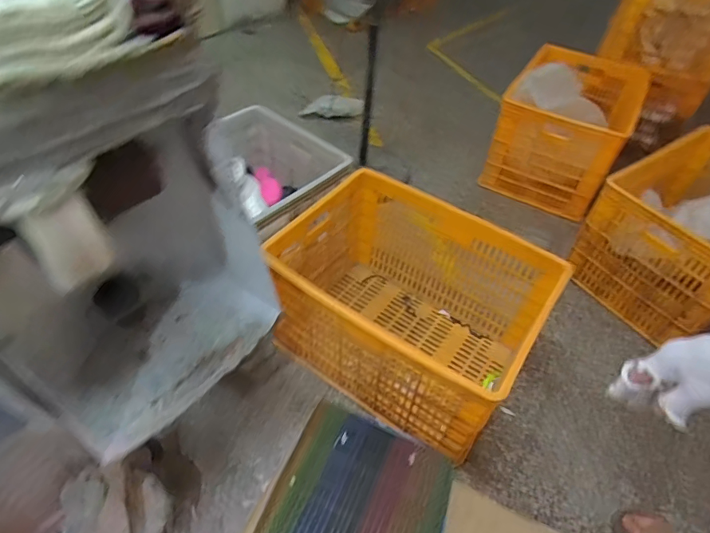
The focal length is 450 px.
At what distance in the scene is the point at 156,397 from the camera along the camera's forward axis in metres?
0.832

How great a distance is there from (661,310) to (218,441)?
4.580 feet

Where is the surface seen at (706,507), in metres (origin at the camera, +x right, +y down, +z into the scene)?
(0.911, 0.624, 1.166)

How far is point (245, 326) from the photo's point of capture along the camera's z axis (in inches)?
36.62

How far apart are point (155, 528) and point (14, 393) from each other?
0.438 meters

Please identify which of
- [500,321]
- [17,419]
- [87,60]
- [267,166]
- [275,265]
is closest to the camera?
[87,60]

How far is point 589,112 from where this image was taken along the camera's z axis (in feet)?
5.435

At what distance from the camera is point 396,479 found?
703mm

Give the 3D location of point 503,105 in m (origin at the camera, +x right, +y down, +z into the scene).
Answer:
(0.567, -0.612, 1.713)

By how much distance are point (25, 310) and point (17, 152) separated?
0.335 m

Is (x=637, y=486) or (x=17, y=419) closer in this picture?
(x=17, y=419)

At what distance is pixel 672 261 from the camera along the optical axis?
1.364m

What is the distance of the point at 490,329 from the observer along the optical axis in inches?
56.95

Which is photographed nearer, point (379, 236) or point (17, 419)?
point (17, 419)

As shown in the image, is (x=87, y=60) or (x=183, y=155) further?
(x=183, y=155)

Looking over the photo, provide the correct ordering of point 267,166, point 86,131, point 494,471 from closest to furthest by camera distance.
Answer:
point 86,131
point 494,471
point 267,166

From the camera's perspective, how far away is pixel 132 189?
714 mm

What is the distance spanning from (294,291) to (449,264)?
55.6cm

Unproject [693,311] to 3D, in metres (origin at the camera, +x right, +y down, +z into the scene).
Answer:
(1.029, 0.137, 1.367)

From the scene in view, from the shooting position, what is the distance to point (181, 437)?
116.6cm

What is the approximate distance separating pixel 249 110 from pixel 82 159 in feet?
3.400

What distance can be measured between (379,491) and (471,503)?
0.468 feet

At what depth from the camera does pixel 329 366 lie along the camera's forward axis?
4.179 ft
